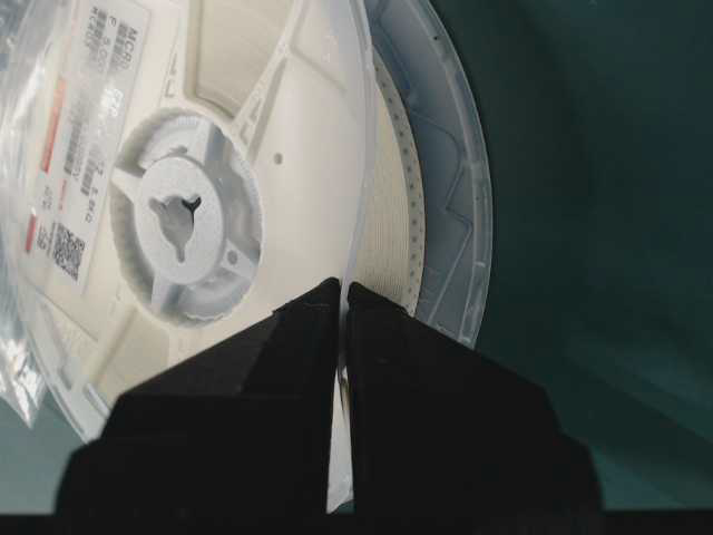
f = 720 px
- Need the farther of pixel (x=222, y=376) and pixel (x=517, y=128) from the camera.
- Pixel (x=517, y=128) lies farther out.
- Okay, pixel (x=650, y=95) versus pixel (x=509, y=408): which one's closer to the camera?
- Pixel (x=509, y=408) is in front.
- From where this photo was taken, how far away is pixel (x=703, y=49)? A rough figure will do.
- 12 cm.
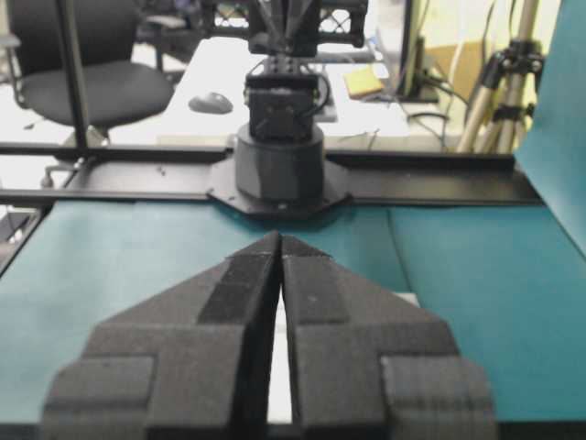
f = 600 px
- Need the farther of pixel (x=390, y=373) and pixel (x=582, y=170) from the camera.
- Pixel (x=582, y=170) lies farther out.
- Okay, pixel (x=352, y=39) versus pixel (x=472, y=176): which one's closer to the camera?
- Pixel (x=352, y=39) is in front.
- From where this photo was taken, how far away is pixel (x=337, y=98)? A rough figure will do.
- 127 cm.
